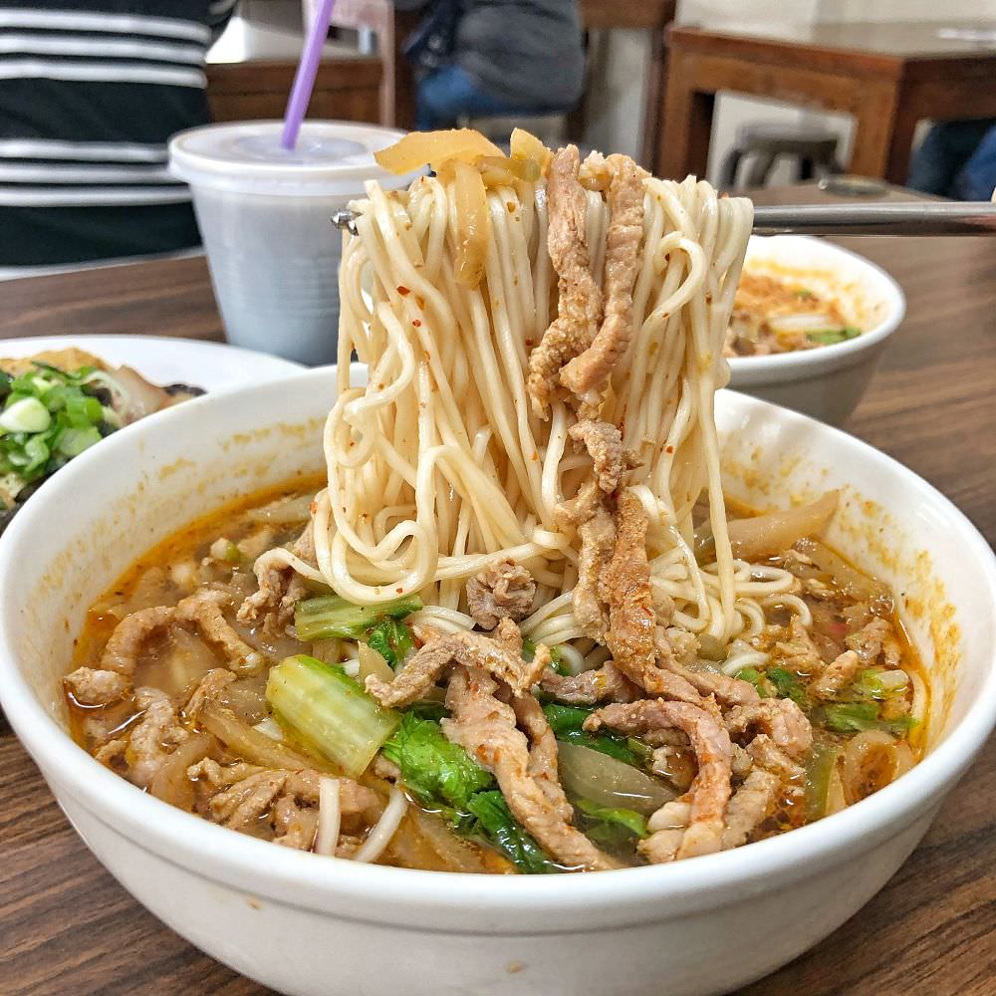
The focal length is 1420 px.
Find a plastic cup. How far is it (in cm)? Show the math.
Position in the image: (277, 224)
Endpoints: (277, 121), (281, 356)
Apparent span = sqrt((281 - 277)^2 + (356 - 121)^2) = 235 px
Real span ≈ 8.6 cm
Distance = focal length * real span / apparent span = 1420 * 8.6 / 235 = 52.0 cm
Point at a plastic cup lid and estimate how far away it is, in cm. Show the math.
Position in the image: (281, 166)
Endpoints: (169, 156), (416, 174)
Apparent span = sqrt((416 - 169)^2 + (174 - 156)^2) = 248 px
Real span ≈ 9.0 cm
Distance = focal length * real span / apparent span = 1420 * 9.0 / 248 = 51.5 cm
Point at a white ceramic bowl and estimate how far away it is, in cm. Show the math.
Position in the image: (825, 365)
Endpoints: (807, 412), (841, 249)
Apparent span = sqrt((841 - 807)^2 + (412 - 249)^2) = 167 px
Real span ≈ 5.6 cm
Distance = focal length * real span / apparent span = 1420 * 5.6 / 167 = 47.6 cm
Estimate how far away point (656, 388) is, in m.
0.382
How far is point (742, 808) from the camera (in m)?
0.320
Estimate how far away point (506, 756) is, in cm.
32.6
